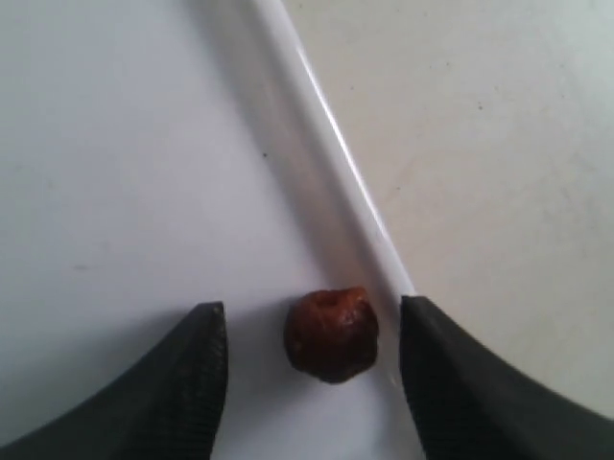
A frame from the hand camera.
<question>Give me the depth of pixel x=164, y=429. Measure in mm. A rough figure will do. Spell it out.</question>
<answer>Seventy-four millimetres</answer>
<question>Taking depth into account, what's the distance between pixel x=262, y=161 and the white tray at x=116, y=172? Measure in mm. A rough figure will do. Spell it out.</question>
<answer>Thirty-five millimetres</answer>
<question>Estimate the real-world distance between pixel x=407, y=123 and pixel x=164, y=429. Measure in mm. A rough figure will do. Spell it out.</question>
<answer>Ninety-six millimetres</answer>
